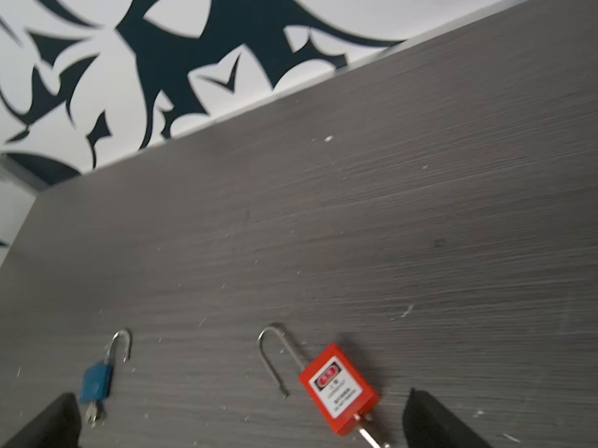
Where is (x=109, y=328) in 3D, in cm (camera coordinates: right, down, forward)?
(-24.8, 12.8, 40.0)

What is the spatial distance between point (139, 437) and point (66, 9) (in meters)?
0.543

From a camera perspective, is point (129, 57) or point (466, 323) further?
point (129, 57)

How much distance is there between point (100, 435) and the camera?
32.8 centimetres

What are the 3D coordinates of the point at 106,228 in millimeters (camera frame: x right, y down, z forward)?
(-330, 7, 519)

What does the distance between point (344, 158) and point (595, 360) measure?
250 millimetres

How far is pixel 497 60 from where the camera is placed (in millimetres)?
376

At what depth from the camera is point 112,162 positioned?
0.627 m

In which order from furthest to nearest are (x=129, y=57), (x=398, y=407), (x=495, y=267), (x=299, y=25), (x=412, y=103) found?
1. (x=129, y=57)
2. (x=299, y=25)
3. (x=412, y=103)
4. (x=495, y=267)
5. (x=398, y=407)

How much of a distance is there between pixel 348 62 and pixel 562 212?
1.080ft

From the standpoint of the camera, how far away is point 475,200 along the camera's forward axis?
309 millimetres

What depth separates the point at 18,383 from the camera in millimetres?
419

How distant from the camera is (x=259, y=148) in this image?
0.459 metres

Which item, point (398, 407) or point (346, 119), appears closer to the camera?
point (398, 407)

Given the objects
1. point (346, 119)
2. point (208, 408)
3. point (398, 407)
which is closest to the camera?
point (398, 407)

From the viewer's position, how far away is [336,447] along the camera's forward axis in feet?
0.827

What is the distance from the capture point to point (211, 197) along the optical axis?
0.448m

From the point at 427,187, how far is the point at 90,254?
1.630 feet

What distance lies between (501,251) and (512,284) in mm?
25

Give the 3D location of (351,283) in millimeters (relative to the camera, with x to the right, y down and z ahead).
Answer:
(43, 50, 311)

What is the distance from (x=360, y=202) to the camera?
351mm

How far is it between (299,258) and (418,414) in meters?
0.253
